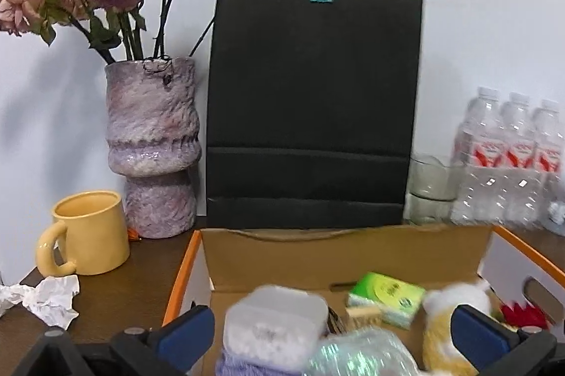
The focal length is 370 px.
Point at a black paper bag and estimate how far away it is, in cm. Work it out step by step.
Position in the image: (315, 108)
Opposite edges: (206, 105), (415, 117)
Apparent span = √((415 - 206)² + (117 - 105)²) = 209 px
True span ≈ 24.9 cm
Distance from the camera = focal length · true span / apparent span = 370 · 24.9 / 209 = 44.1 cm
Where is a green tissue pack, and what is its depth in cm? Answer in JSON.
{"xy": [388, 293], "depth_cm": 34.8}
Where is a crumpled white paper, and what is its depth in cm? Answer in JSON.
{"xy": [37, 299], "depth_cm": 28.3}
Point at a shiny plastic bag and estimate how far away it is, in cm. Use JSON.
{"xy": [360, 368], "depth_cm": 19.7}
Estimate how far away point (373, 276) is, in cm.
37.2
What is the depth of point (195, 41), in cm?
46.9
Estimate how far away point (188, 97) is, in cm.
43.1
